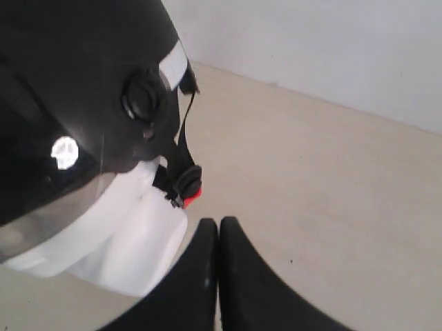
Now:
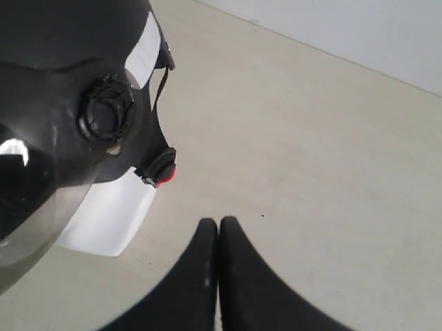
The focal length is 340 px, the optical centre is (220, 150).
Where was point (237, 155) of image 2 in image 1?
[263, 199]
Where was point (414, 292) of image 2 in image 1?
out of view
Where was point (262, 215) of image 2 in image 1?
[291, 260]
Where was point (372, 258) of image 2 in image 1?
[415, 304]
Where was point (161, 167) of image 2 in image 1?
[188, 182]
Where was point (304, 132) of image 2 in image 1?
[328, 177]
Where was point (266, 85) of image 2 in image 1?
[288, 137]
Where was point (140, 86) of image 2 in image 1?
[170, 87]
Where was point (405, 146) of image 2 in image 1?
[434, 189]
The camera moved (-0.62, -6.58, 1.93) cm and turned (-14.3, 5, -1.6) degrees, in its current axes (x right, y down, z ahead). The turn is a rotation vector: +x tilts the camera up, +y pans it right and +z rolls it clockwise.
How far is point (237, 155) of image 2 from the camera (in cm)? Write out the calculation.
Match in image 1: (263, 199)
Lens distortion: small
Without the rotation = (263, 199) rotated by (14.3, -5, 1.6) degrees = (233, 114)
Disparity in y = 114 − 155 = -41 px
Pixels from centre = 114 − 150 = -36 px
Depth = (focal length × move down − pixels from centre × move ahead) ÷ disparity = (340 × (-6.58) − (-36) × 1.93) ÷ (-41) = (-2237.2 − (-69.48)) ÷ (-41) = -2167.72 ÷ (-41) = 52.9 cm
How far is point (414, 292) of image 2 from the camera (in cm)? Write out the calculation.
Match in image 1: out of view, so can't triangulate
Depth by eye ≈ 47.4 cm
